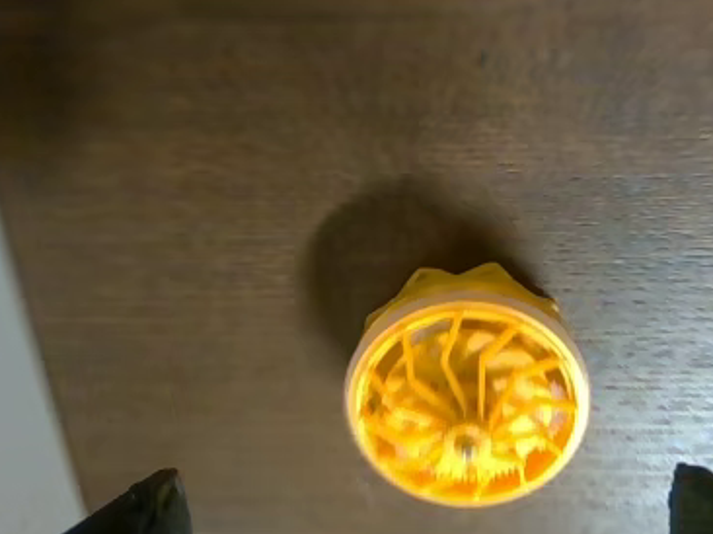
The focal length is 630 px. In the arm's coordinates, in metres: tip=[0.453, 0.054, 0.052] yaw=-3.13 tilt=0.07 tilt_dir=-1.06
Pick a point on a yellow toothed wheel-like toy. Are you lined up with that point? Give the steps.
Yellow toothed wheel-like toy: pixel (468, 373)
Spot straight below the gripper: (420, 376)
Error right in the image: about 0.010 m
Error up in the image: about 0.001 m
Image right, in the arm's axes = (cos(yaw), sin(yaw)) = (cos(-3.13), sin(-3.13)) = (-1.000, -0.012)
Image up, in the arm's axes = (-sin(yaw), cos(yaw)) = (0.012, -1.000)
Move = error right * image right + error up * image up = 0.010 * (-1.000, -0.012) + 0.001 * (0.012, -1.000) = (-0.010, -0.001) m
Goal = tip + move = (0.453, 0.054) + (-0.010, -0.001) = (0.443, 0.053) m
Distance to move = sqrt((-0.010)^2 + (-0.001)^2) = 0.010 m
Lined up (within 0.02 m)? 0.010 < 0.02, so yes
